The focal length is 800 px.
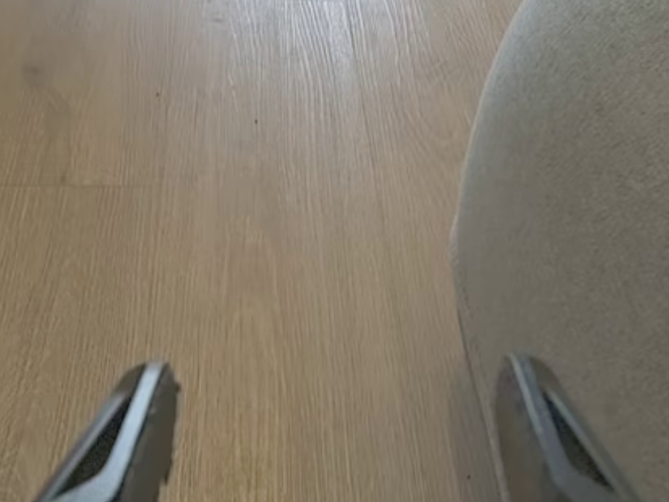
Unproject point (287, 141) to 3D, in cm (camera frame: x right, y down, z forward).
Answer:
(-4.1, -9.4, 69.4)

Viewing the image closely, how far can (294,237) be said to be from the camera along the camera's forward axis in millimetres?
617

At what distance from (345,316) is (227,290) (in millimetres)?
87

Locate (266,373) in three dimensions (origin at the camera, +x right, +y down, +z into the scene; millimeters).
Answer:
(-45, 81, 532)

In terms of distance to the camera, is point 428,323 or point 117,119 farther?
point 117,119

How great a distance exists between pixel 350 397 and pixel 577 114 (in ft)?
0.92

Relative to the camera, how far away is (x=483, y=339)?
1.287 feet

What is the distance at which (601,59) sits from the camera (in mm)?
284

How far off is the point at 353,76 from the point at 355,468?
404mm

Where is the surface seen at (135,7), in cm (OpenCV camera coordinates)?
(-20.6, -25.1, 82.8)

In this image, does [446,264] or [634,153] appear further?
[446,264]

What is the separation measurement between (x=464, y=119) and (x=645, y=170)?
486 mm

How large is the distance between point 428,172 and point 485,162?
11.63 inches

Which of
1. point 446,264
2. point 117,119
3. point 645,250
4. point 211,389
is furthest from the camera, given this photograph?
point 117,119

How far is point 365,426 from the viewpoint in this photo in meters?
0.51

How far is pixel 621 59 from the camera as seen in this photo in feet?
0.90

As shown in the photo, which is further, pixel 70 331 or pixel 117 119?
pixel 117 119

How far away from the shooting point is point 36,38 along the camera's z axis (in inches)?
30.76

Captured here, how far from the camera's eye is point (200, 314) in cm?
56.1

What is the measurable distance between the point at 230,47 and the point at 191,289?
30.9 centimetres

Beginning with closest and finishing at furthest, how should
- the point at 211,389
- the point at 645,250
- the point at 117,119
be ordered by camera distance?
the point at 645,250 < the point at 211,389 < the point at 117,119

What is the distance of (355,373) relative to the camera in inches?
21.09

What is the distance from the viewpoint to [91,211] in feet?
2.05
